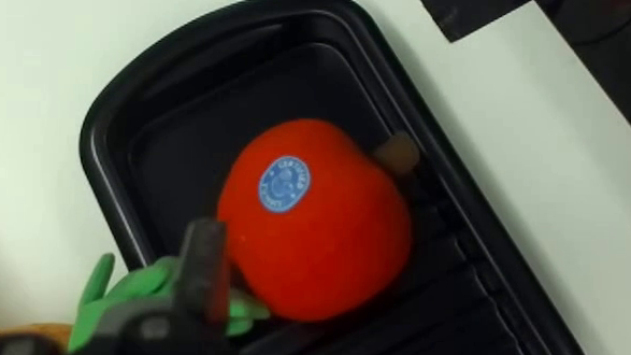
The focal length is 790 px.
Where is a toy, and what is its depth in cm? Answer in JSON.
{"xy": [312, 204], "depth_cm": 30.0}
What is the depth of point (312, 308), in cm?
32.0
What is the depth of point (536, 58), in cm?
39.7
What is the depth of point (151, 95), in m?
0.384
